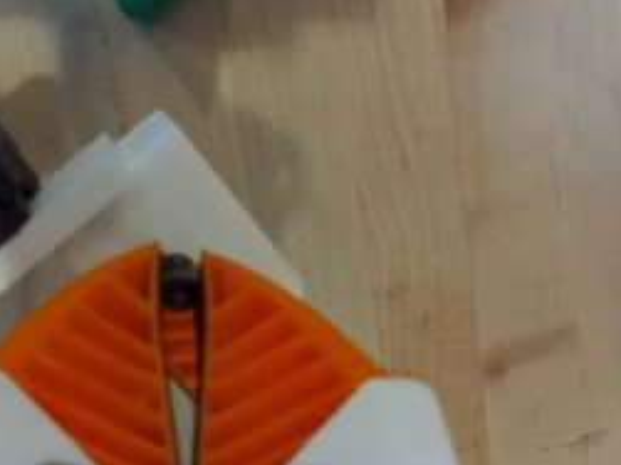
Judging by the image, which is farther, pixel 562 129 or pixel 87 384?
pixel 562 129

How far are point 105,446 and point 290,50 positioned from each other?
27.8cm

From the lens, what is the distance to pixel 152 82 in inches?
14.84

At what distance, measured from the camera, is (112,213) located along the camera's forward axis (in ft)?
0.671

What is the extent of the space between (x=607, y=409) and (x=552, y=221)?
0.104 meters

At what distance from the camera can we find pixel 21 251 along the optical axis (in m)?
0.191

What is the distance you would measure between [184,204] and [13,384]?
0.082m

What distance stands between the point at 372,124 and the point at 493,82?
54 mm

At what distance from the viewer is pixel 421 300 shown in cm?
42.9

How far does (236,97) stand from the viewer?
15.21 inches

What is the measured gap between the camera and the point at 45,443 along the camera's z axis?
12.4cm

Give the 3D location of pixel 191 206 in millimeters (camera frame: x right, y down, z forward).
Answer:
(-28, -6, 211)

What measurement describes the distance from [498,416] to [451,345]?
0.154 ft

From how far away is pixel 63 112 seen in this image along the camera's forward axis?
37.2cm

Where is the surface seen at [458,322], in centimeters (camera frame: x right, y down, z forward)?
(6.7, 4.2, 43.6)

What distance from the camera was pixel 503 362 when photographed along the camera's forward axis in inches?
17.59

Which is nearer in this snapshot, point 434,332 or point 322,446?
point 322,446

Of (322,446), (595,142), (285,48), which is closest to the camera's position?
(322,446)

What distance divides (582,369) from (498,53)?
159 millimetres

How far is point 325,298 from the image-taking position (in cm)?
41.9

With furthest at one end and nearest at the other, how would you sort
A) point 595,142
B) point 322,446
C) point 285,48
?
1. point 595,142
2. point 285,48
3. point 322,446

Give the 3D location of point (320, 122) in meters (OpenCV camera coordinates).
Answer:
(0.003, -0.047, 0.397)
